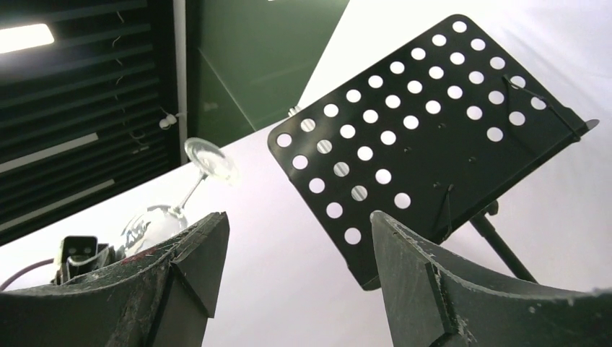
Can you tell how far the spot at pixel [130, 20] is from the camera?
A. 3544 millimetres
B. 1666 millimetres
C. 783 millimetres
B
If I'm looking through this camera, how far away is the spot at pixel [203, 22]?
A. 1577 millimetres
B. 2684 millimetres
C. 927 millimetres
A
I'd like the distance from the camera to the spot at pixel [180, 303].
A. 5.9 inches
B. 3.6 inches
B
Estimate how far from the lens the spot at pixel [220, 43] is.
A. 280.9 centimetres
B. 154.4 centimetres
B
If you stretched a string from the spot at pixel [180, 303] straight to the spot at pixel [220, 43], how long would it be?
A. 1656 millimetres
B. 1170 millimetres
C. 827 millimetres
A
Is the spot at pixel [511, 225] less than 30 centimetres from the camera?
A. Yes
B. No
B
